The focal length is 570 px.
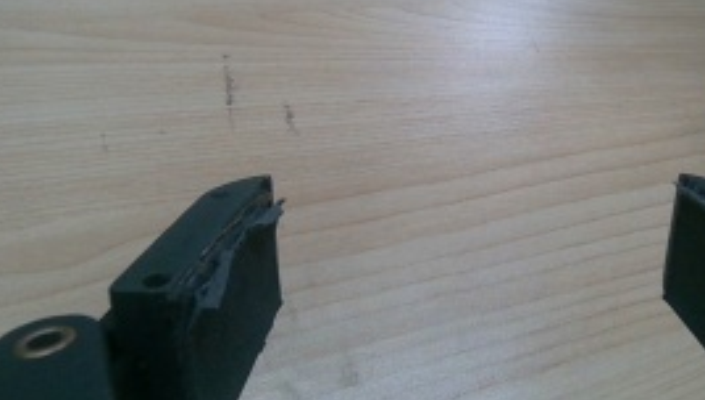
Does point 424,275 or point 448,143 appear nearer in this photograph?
point 424,275

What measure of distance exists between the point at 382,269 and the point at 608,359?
7.5cm

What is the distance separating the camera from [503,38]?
10.33 inches

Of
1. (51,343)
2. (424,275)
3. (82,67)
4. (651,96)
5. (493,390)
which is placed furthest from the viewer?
(651,96)

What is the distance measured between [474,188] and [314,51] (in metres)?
0.093

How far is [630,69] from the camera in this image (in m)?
0.257

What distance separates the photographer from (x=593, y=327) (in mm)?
175

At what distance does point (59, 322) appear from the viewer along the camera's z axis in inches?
2.78

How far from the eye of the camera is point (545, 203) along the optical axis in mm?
204

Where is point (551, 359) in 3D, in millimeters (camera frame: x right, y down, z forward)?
(60, 48, 168)

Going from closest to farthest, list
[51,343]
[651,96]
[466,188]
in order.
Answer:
[51,343] → [466,188] → [651,96]

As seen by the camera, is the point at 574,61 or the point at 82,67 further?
the point at 574,61

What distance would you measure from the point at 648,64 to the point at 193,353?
0.264 m

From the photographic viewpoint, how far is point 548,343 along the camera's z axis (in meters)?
0.171

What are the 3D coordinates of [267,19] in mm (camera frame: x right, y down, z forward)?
(-37, -79, 254)

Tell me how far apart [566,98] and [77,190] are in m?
0.192

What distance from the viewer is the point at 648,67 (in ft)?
0.853

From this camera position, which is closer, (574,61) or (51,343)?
(51,343)

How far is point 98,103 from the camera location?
0.706ft

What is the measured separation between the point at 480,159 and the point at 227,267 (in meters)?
0.154

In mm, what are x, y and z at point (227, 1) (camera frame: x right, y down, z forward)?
(-55, -89, 260)

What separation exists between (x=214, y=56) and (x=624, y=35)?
0.199 m

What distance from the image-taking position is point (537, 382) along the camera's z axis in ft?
0.537
